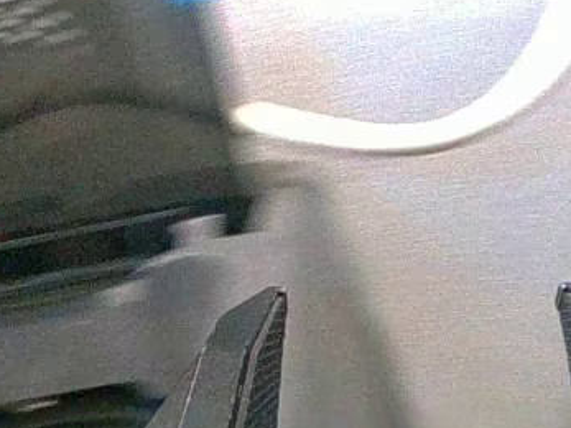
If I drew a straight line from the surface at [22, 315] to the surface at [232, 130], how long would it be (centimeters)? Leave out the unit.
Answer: 17.0
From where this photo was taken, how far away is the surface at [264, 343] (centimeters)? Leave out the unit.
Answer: 9.4
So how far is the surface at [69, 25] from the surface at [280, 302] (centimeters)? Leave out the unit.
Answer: 29.1
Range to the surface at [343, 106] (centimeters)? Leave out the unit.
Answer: 49.3
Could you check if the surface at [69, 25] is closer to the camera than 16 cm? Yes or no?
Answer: no
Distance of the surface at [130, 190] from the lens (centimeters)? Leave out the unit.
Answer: 38.0
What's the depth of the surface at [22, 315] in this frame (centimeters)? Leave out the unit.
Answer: 40.4
